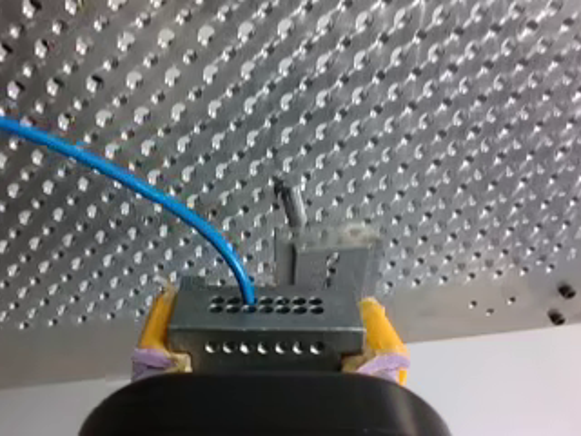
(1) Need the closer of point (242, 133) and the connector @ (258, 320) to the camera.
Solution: The nearer one is the connector @ (258, 320).
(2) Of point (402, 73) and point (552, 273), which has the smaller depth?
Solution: Point (402, 73) is nearer.
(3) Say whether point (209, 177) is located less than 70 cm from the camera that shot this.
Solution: Yes.
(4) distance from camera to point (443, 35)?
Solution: About 29.4 cm from the camera.
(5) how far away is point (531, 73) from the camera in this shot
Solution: The depth is 31.5 cm.
